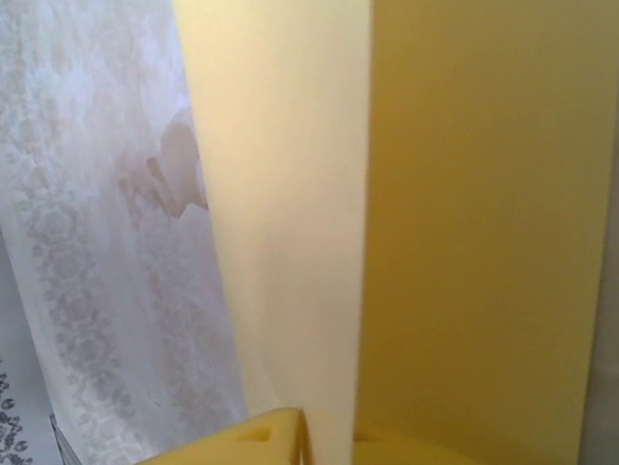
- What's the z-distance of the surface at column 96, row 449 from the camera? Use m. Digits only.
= 0.42
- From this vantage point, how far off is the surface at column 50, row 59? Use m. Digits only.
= 0.23
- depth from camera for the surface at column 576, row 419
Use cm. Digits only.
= 7
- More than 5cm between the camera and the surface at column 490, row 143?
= yep
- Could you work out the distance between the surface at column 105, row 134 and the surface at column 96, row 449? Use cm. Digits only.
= 33
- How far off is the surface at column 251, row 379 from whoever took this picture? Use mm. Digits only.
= 142
